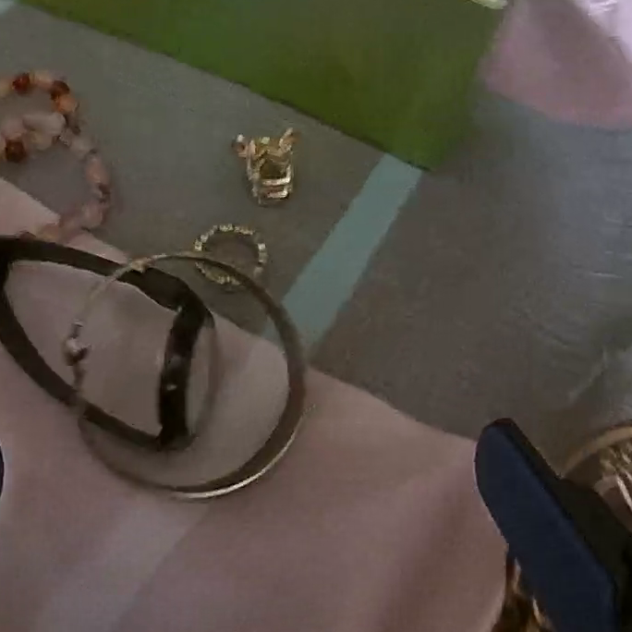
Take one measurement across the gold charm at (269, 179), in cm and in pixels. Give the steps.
True span ≈ 2.1 cm
Endpoints: (264, 137), (273, 204)
Apparent span = sqrt((273 - 264)^2 + (204 - 137)^2) = 68 px
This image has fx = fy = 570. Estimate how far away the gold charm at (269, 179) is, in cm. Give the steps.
Depth = focal length * true span / apparent span = 570 * 2.1 / 68 = 17.6 cm
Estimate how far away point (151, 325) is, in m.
0.15
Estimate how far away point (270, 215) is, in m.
0.18
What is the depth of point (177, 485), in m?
0.13
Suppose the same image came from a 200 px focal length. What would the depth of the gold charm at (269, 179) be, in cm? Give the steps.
Depth = focal length * true span / apparent span = 200 * 2.1 / 68 = 6.2 cm
